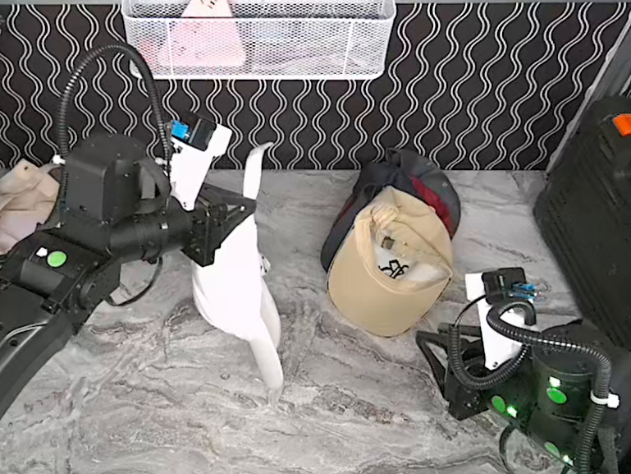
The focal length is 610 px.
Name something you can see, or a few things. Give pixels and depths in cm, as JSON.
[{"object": "pink triangle card", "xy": [189, 43], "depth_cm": 89.3}, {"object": "black tool case", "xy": [621, 213], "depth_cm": 89.1}]
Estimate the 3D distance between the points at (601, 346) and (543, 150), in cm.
87.2
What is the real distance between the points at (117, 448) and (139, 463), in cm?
3.9
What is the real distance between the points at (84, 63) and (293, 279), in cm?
66.0
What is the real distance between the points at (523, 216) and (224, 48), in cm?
67.2
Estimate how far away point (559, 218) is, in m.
1.056
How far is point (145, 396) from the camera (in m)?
0.939
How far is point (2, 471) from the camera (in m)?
0.864
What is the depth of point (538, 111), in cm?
115.4
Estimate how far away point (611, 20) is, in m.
1.007
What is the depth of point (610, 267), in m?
0.928
